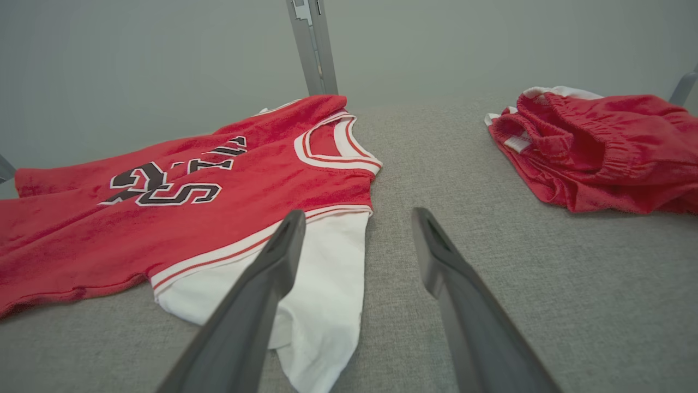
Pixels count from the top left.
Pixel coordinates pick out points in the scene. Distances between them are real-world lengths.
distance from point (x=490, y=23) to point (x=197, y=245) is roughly 730 mm
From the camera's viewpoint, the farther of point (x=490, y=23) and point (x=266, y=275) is point (x=490, y=23).
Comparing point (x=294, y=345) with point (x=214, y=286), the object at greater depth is point (x=214, y=286).
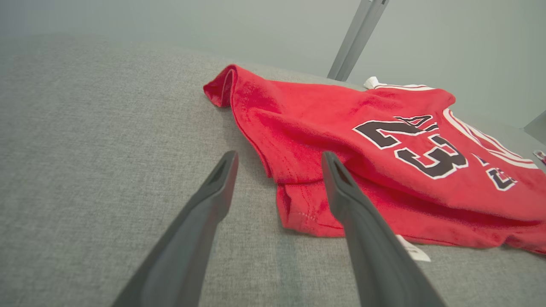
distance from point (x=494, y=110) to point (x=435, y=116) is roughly 845 mm
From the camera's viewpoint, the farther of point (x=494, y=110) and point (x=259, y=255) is point (x=494, y=110).
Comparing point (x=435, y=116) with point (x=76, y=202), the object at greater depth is point (x=435, y=116).
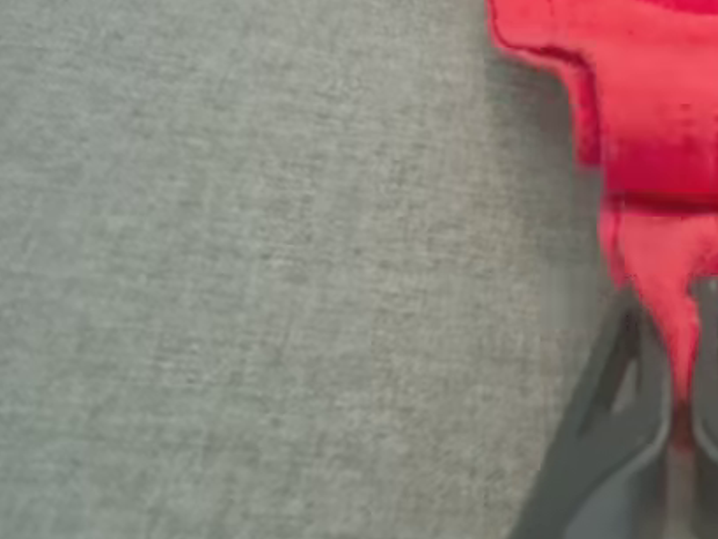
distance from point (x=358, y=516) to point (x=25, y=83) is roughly 100 mm
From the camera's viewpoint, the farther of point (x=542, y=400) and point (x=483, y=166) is point (x=483, y=166).
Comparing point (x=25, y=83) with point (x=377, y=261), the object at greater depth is point (x=25, y=83).
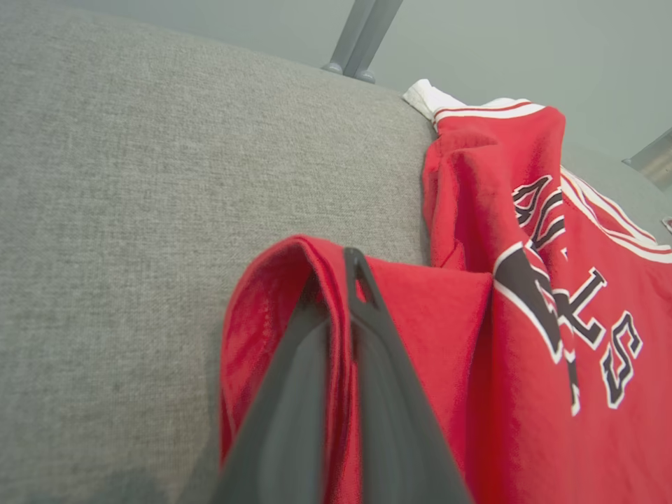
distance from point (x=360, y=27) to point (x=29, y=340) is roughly 573 mm
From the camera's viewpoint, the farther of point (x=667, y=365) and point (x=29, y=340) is point (x=667, y=365).
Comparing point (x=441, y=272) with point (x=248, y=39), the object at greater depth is point (x=248, y=39).
